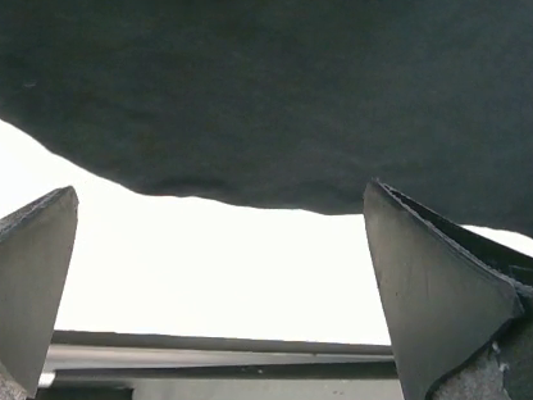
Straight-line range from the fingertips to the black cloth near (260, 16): 77 mm.
